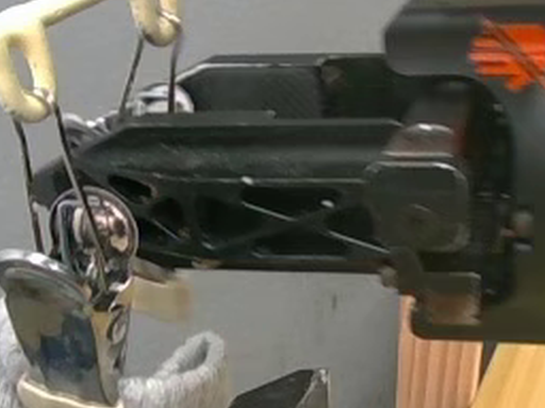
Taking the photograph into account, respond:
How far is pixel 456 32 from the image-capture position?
12.1cm

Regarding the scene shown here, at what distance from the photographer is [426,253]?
122mm

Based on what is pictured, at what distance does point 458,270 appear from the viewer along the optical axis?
0.122 meters

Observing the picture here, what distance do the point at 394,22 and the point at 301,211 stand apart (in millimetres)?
32

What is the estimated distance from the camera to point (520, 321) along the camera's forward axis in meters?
0.126

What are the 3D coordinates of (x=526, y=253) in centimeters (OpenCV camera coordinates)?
(3.7, 0.7, 12.0)

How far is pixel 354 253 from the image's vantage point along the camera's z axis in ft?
0.439

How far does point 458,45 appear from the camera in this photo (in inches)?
4.75

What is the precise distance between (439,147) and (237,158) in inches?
1.48

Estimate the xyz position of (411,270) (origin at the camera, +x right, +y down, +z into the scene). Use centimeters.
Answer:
(2.0, 1.0, 12.2)

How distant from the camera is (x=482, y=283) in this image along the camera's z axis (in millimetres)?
123

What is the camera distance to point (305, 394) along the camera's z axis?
0.284 ft
